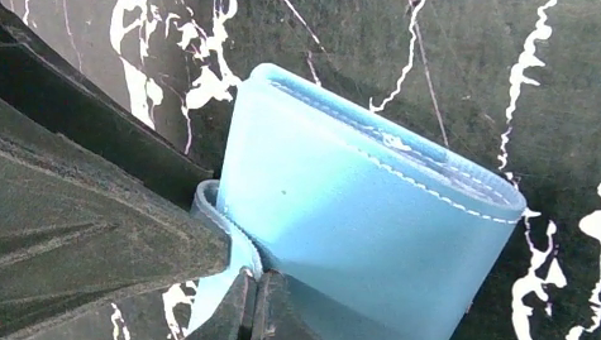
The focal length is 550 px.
Input: Using depth, how far is the spot at <233, 296> from the spot at <179, 214>?
Output: 3.0 centimetres
Input: Using depth, how far is the spot at <17, 221> from the spot at <124, 331>?
Output: 12.8 centimetres
Input: Using depth, how far is the spot at <472, 291> from the spot at <239, 324>?
Output: 5.5 centimetres
Input: distance camera the spot at <124, 331>
Output: 23.5 centimetres
Input: Report the depth value at the spot at <233, 296>.
Output: 12.0 centimetres
Input: Could you estimate how far the spot at <239, 324> is from the camera?
Output: 10.2 centimetres
